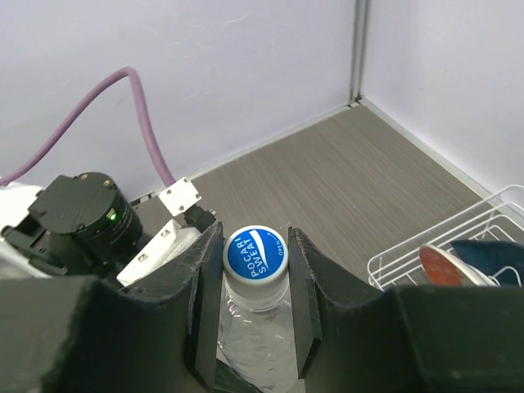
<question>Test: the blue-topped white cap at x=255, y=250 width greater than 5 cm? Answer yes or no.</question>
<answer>no</answer>
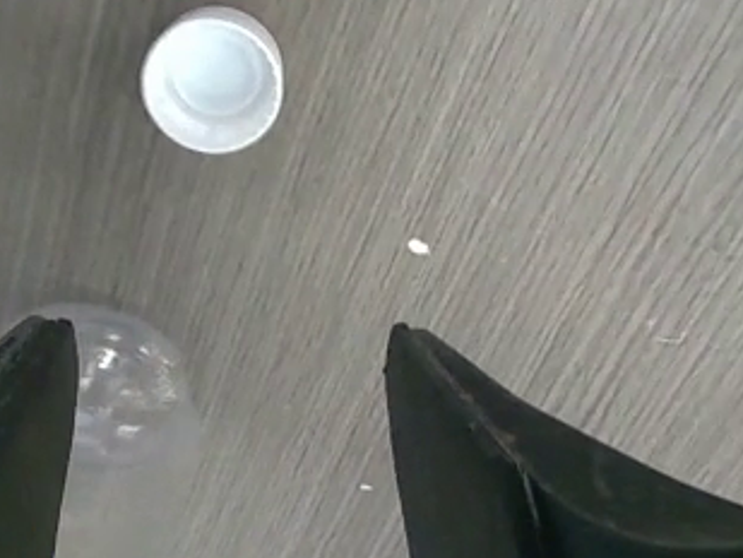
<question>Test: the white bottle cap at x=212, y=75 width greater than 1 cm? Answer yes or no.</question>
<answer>yes</answer>
